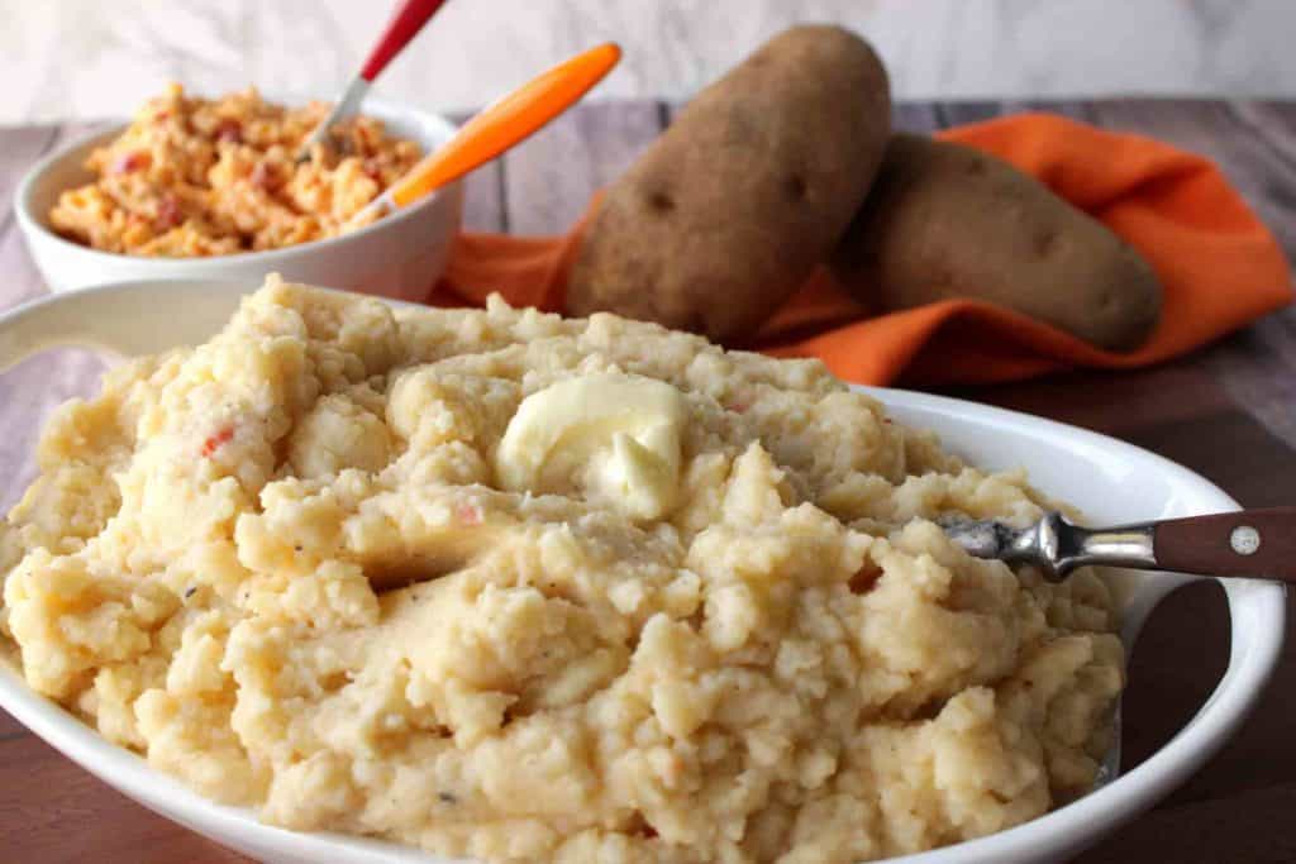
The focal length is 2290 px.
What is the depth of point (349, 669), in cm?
48.8
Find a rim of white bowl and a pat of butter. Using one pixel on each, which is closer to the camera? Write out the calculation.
Rim of white bowl: pixel (266, 254), depth ≈ 68.4 cm
Pat of butter: pixel (599, 442), depth ≈ 52.2 cm
Depths: 52.2 < 68.4
Answer: pat of butter
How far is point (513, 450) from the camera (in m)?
0.519
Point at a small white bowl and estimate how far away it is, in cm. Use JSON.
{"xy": [320, 261], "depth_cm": 69.4}
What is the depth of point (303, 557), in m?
0.493
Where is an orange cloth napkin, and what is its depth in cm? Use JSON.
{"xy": [986, 334], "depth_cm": 73.7}
